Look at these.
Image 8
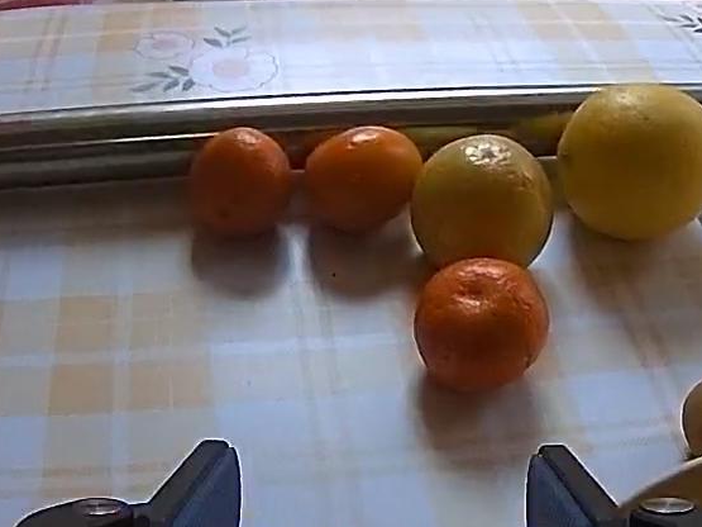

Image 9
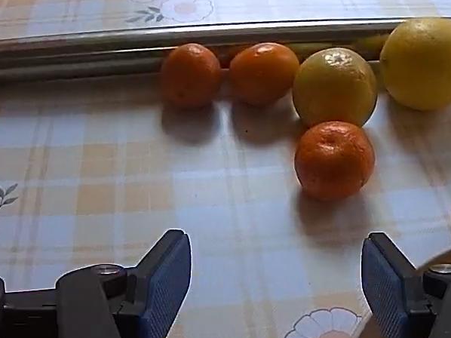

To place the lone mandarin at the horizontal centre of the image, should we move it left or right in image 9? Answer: left
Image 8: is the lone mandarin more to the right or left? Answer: right
